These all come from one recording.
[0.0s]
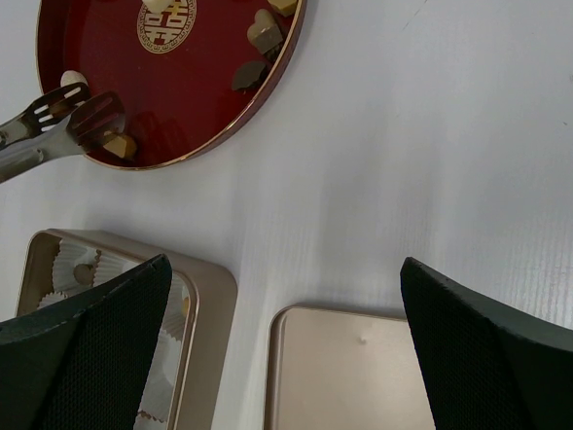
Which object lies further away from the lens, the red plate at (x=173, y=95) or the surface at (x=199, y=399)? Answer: the red plate at (x=173, y=95)
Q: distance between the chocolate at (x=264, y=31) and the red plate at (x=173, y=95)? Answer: 10.5 centimetres
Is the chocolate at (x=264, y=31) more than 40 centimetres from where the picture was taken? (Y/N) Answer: N
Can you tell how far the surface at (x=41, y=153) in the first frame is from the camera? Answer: 27.3 centimetres
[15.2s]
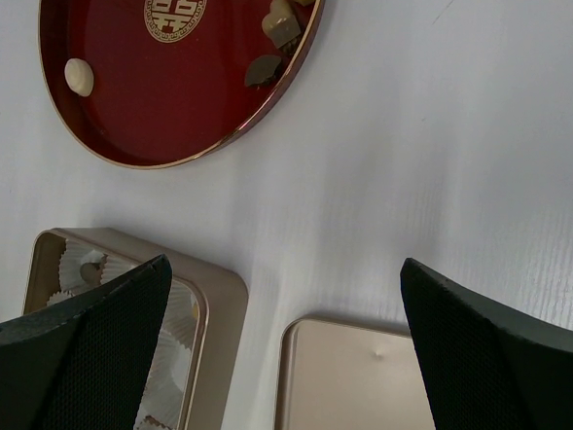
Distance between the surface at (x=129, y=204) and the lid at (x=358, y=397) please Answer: 26.0 centimetres
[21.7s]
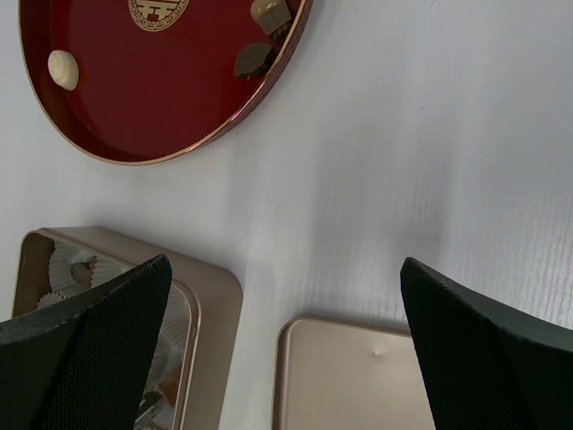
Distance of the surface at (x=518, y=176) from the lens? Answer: 21.8 centimetres
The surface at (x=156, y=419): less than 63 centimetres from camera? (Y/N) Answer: Y
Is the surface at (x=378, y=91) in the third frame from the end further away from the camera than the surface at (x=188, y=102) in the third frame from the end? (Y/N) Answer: N
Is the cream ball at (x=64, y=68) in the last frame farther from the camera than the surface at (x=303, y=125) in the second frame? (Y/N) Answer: Y
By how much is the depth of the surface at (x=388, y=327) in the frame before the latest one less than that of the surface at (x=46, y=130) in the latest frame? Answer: 13.1 centimetres
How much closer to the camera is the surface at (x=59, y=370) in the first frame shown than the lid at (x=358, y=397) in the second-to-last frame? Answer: 18.5 centimetres
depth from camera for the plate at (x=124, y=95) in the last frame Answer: 33.9 centimetres
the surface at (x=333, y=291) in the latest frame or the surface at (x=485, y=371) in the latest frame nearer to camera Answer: the surface at (x=485, y=371) in the latest frame
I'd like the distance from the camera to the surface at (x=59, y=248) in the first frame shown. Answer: 35.9 centimetres
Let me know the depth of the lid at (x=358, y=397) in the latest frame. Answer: 25.6 centimetres
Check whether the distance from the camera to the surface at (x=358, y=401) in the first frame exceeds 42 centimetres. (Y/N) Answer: N
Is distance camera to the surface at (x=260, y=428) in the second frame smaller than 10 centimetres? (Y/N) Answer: N
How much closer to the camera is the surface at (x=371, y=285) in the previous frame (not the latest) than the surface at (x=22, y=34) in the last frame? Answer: 9.7 centimetres
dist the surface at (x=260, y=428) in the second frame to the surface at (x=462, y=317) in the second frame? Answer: 25.4 centimetres
